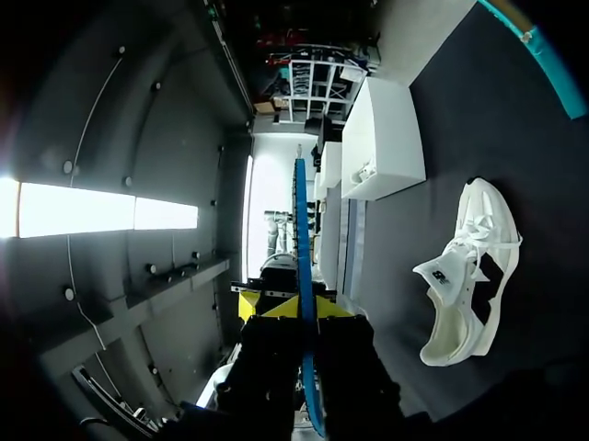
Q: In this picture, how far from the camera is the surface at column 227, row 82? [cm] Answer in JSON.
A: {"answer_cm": 286.5}
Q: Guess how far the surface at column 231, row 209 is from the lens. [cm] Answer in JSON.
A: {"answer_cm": 480.2}
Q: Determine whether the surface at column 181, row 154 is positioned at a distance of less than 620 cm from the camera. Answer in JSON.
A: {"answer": true}
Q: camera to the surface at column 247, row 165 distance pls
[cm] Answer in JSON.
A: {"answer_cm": 476.6}
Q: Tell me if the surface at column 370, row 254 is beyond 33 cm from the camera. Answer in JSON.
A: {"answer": true}
